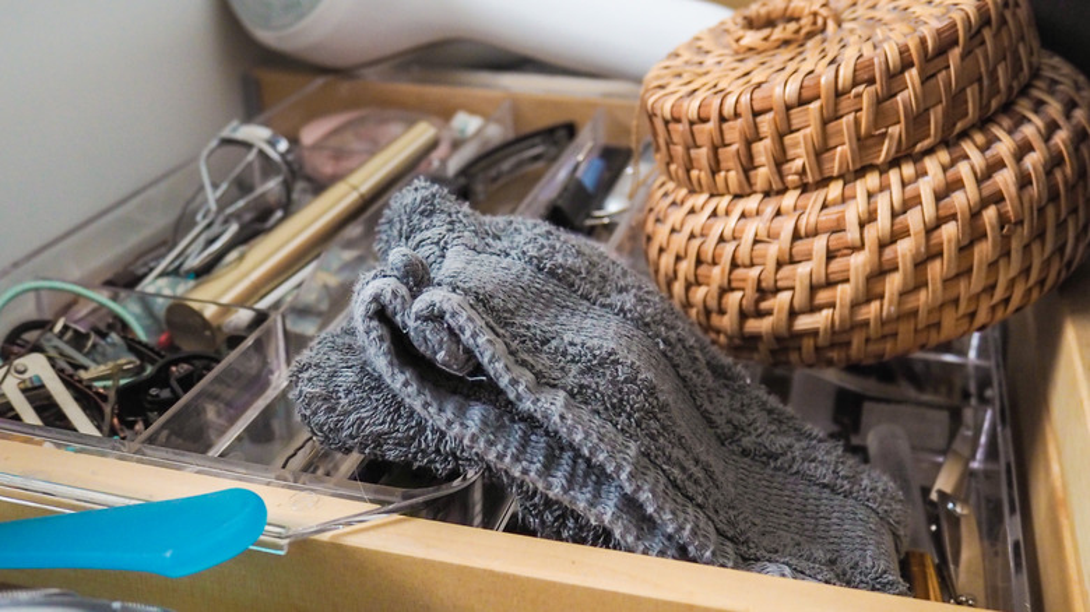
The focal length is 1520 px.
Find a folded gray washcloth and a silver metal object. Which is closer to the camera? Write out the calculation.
Folded gray washcloth: at (586, 403), depth ≈ 44.5 cm
Silver metal object: at (235, 211), depth ≈ 63.6 cm
Depths: 44.5 < 63.6
Closer to the camera: folded gray washcloth
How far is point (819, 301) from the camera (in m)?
0.501
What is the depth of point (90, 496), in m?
0.450
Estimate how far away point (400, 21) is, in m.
0.719
